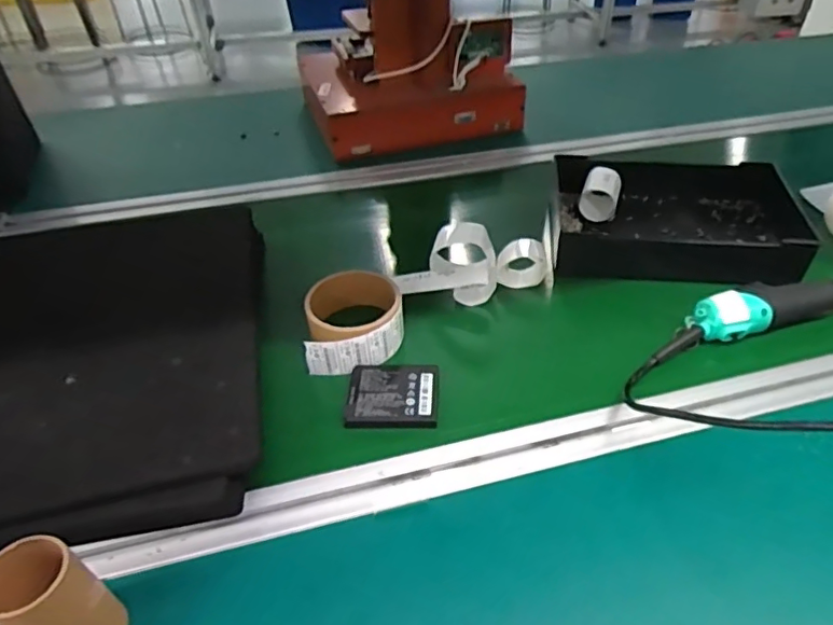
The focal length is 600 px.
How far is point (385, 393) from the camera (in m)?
0.499
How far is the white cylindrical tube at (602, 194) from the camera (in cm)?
69.2
